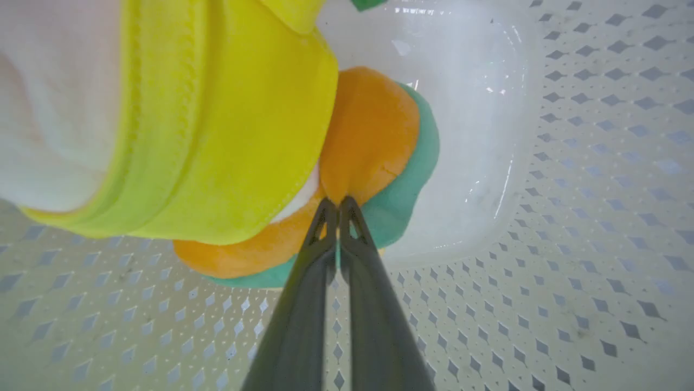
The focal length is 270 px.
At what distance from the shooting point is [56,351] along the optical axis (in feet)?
0.37

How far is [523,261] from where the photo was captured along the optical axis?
17.9cm

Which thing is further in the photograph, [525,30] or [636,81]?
[525,30]

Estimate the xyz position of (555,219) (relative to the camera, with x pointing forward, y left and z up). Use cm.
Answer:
(16.2, -13.2, -1.9)

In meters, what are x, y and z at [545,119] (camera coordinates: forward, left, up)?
(0.160, -0.125, 0.043)

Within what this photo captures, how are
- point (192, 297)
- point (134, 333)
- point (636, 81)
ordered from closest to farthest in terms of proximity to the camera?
point (636, 81), point (134, 333), point (192, 297)

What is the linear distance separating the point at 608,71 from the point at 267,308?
23.8 centimetres

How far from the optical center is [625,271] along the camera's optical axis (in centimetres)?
12.1

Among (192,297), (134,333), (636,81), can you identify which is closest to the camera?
(636,81)

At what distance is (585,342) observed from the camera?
5.07 inches

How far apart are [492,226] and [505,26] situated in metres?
0.14

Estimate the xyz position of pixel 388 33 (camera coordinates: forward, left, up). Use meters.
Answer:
(0.163, -0.028, 0.097)

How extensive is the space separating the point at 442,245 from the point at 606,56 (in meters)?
0.15

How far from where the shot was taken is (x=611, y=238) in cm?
12.9

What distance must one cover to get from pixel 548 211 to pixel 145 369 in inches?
9.84

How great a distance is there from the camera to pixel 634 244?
118 millimetres

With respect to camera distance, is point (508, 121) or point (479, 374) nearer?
point (479, 374)

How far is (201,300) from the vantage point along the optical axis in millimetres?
176

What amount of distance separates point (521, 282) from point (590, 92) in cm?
12.0

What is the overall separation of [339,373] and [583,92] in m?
0.21

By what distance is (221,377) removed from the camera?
14.4cm

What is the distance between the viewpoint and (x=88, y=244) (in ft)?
0.43
